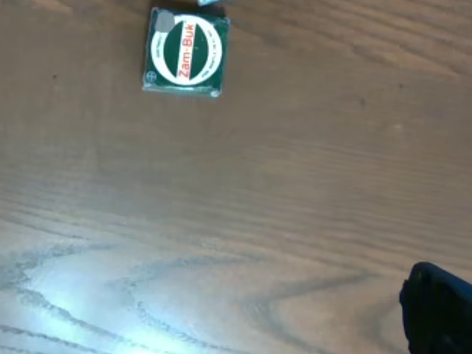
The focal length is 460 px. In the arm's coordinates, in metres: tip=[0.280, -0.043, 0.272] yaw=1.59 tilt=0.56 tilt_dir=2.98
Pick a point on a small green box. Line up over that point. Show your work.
Small green box: at (189, 34)
Where the gripper would land: (135, 202)
Offset right in the picture ≈ 0.040 m
Offset up in the picture ≈ 0.131 m
Picture right, in the arm's axes = (cos(yaw), sin(yaw)) = (cos(1.59), sin(1.59)) = (-0.019, 1.000)
Picture up, in the arm's axes = (-sin(yaw), cos(yaw)) = (-1.000, -0.019)
Move = offset right × picture right + offset up × picture up = 0.040 × (-0.019, 1.000) + 0.131 × (-1.000, -0.019) = (-0.132, 0.038) m
Target = tip + move = (0.280, -0.043) + (-0.132, 0.038) = (0.148, -0.005) m
Distance to move = √((-0.132)² + 0.038²) = 0.137 m
Already lined up (within 0.02 m)? 0.137 ≥ 0.02, so no
